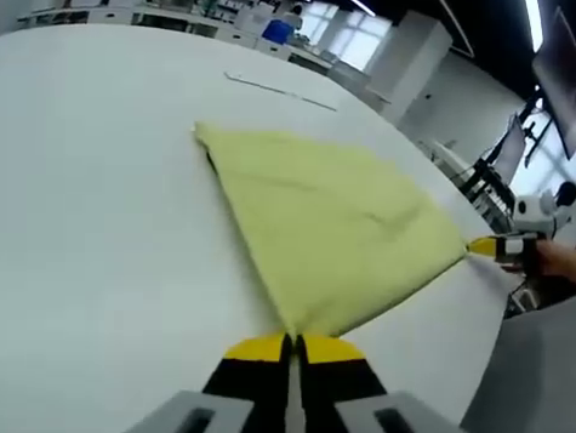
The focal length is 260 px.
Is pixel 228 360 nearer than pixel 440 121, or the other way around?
pixel 228 360

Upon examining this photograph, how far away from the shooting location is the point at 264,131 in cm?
29.7

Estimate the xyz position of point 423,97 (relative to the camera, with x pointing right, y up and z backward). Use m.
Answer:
(2.755, 2.462, -4.299)

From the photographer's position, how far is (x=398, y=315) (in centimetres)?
17.5

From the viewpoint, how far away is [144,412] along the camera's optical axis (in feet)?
0.224

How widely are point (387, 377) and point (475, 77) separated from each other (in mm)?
5659

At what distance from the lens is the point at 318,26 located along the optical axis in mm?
5379

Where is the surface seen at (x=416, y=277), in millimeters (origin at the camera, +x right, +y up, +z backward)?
(122, -56, -215)

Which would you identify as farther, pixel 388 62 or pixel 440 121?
pixel 440 121

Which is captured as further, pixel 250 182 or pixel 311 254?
pixel 250 182

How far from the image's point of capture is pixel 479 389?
14.5 cm

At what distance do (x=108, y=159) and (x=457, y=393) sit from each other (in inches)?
13.13

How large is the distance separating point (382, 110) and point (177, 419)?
4506mm

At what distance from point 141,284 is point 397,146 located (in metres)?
0.702

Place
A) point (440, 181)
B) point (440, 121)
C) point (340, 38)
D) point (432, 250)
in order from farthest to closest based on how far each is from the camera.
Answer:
1. point (340, 38)
2. point (440, 121)
3. point (440, 181)
4. point (432, 250)

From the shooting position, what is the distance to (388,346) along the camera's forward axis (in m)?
0.149

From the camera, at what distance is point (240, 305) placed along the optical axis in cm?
12.9

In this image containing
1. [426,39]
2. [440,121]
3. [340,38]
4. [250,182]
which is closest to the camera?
[250,182]

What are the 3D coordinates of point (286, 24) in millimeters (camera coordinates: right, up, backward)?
(-19, 2015, -2137)

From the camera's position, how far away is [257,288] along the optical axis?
14.2 cm

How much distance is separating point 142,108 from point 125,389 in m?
0.260

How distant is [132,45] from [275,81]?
36.8cm

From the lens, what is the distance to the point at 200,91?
0.323 metres
